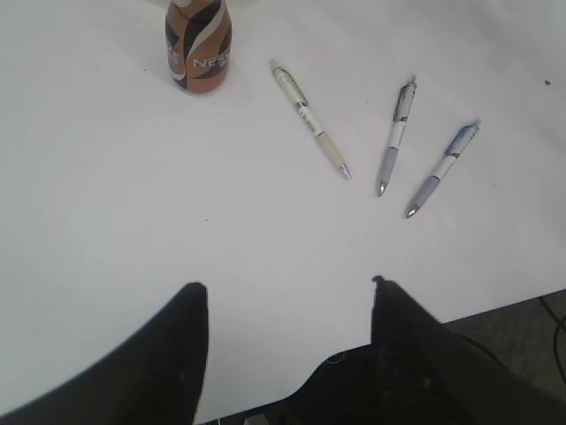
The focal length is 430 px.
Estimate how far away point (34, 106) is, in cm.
40.7
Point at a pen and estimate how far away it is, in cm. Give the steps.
Position in the image: (287, 84)
Opposite edges: (272, 59), (347, 178)
Size in pixels = √((347 − 272)² + (178 − 59)²) = 141 px
True size ≈ 15.0 cm
Depth = focal length × true size ÷ size in pixels = 430 × 15.0 ÷ 141 = 45.7 cm
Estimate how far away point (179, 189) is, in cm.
41.6
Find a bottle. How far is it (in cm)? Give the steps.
Position in the image: (197, 24)
Opposite edges: (167, 46), (230, 46)
Size in pixels = 230 − 167 = 63 px
True size ≈ 5.3 cm
Depth = focal length × true size ÷ size in pixels = 430 × 5.3 ÷ 63 = 36.2 cm
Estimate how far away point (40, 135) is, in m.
0.402
